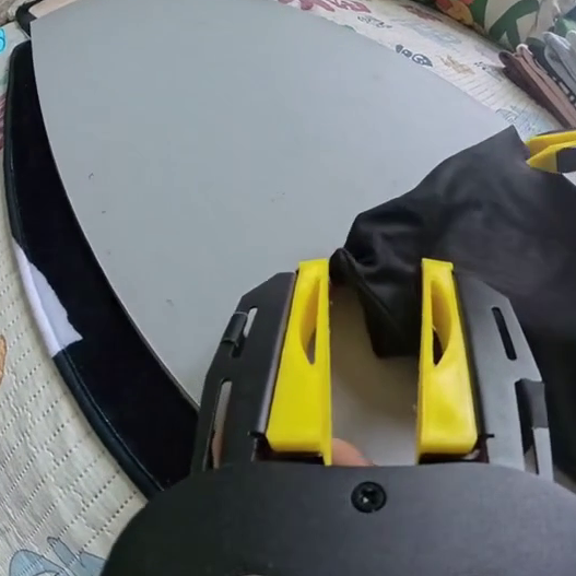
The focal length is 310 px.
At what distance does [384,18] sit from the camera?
112.9cm

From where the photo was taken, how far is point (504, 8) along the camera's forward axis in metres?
1.049

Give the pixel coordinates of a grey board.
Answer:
(231, 116)

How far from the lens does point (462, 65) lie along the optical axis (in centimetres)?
96.2

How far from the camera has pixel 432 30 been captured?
115.4 cm

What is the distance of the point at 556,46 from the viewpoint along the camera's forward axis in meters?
0.784

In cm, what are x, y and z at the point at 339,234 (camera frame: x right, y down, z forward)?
(8.0, -8.5, 47.9)

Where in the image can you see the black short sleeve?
(548, 290)

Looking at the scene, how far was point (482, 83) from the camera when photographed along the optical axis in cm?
89.9

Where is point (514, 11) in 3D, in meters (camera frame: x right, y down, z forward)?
(1.255, -1.722, 1.018)

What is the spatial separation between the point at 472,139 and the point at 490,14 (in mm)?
1621

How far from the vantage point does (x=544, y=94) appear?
3.006 feet

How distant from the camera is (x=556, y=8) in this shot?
2.690 ft
